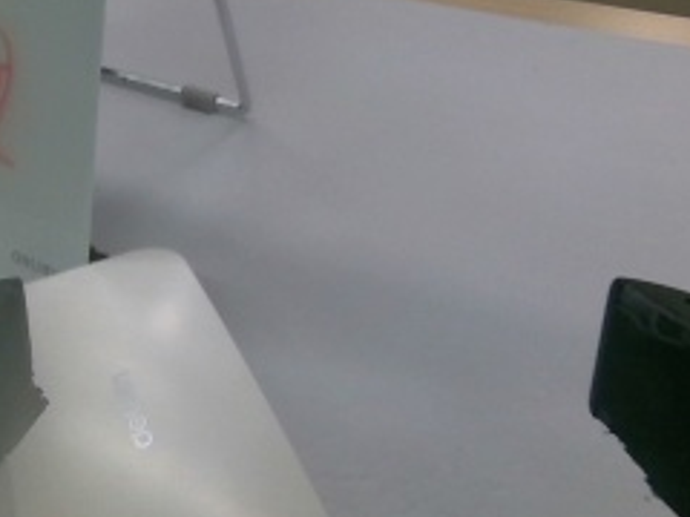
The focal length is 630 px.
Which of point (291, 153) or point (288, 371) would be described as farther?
point (291, 153)

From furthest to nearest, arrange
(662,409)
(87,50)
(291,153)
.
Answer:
(291,153) → (87,50) → (662,409)

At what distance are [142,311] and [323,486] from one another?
0.07 metres

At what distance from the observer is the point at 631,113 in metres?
0.33

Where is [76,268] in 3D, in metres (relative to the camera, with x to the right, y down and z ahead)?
(-0.086, 0.003, 0.189)

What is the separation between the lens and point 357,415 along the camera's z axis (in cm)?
18.6

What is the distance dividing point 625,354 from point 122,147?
0.788ft

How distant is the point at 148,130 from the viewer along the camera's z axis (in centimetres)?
28.8

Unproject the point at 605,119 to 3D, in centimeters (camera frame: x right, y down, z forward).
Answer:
(12.3, -6.7, 32.1)

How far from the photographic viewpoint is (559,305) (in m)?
0.23

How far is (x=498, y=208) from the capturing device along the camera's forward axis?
0.26m

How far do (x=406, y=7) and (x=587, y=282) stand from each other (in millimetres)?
245

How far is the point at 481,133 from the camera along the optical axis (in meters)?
0.30

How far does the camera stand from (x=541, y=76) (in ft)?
1.14

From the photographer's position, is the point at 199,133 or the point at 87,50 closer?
the point at 87,50

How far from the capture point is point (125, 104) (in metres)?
0.30
